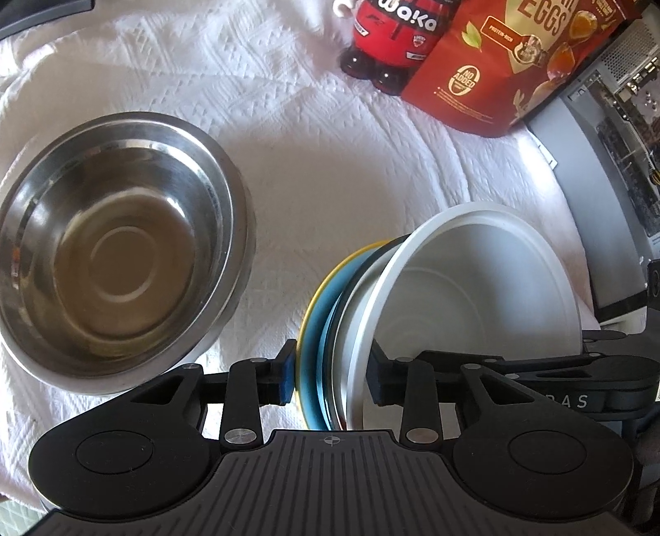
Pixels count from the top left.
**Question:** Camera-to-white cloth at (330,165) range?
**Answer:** 26.7 cm

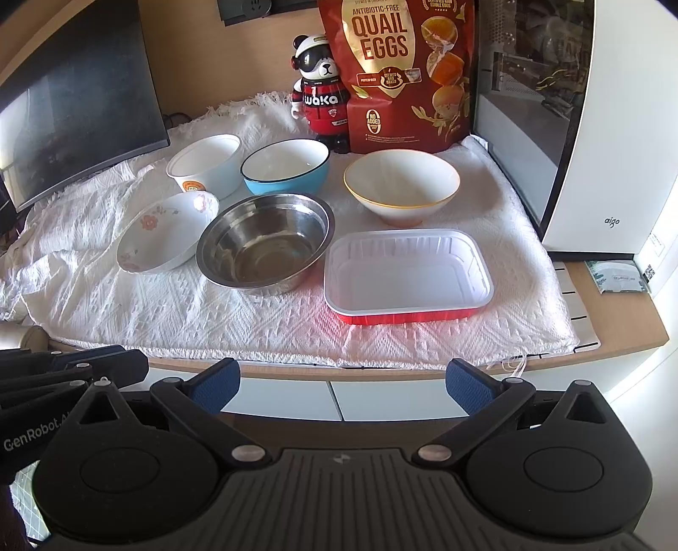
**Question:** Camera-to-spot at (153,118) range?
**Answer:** 50.8 cm

